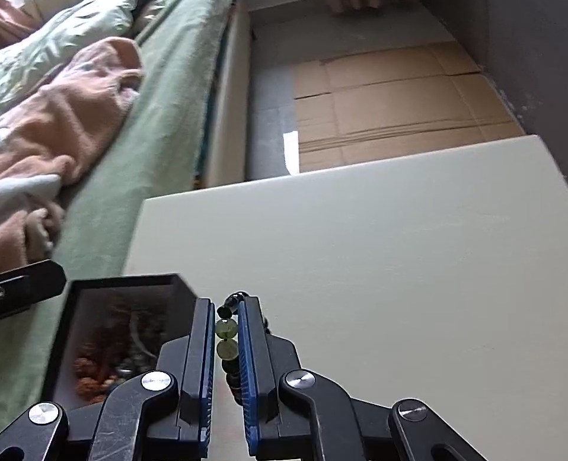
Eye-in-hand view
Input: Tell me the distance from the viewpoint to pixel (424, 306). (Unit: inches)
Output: 9.9 in.
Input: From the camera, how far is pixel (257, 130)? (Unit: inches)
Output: 44.2 in.
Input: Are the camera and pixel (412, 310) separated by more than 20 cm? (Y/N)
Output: Y.
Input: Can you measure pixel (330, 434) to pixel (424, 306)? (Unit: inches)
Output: 8.2 in.
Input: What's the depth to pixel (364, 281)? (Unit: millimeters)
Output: 276 mm.
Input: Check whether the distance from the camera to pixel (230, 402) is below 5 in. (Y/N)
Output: N.
